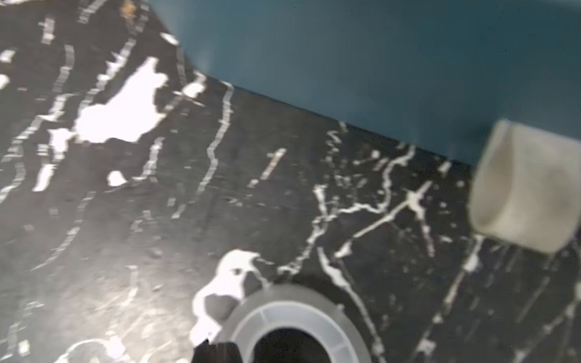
> How far away from the viewer does point (297, 290) sit?
About 112mm.
> 56mm: is point (162, 198) farther than that from the camera? Answer yes or no.
Yes.
> Tell me the distance between the camera and point (264, 340).
About 109mm.
> the depth at point (213, 228)?
About 115mm.
> What is the direct line distance between point (162, 198) and point (178, 99)?
About 36mm.
> Compute the depth of point (207, 14) in camera coordinates.
About 74mm.
> What's the range from the camera to point (178, 99)?
About 120mm.
